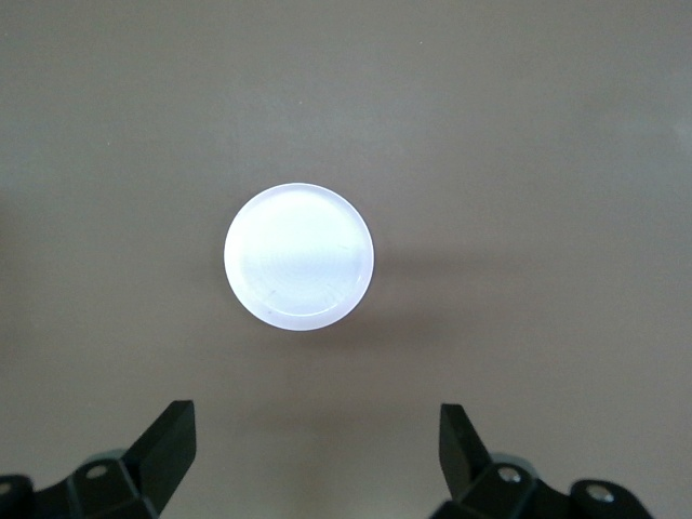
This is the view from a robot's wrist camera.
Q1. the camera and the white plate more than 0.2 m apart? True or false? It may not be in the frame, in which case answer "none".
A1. True.

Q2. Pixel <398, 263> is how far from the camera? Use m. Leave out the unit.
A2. 0.542

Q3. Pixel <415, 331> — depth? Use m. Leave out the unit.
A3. 0.556

